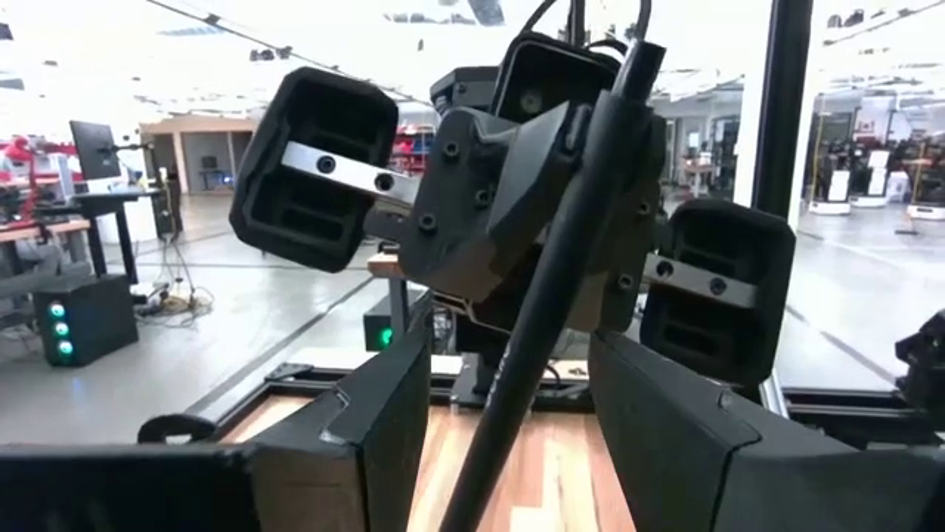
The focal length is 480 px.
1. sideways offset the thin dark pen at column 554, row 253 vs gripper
Right by 6 millimeters
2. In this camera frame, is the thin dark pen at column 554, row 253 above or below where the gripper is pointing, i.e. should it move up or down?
Up
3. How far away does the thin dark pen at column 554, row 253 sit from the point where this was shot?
99 millimeters
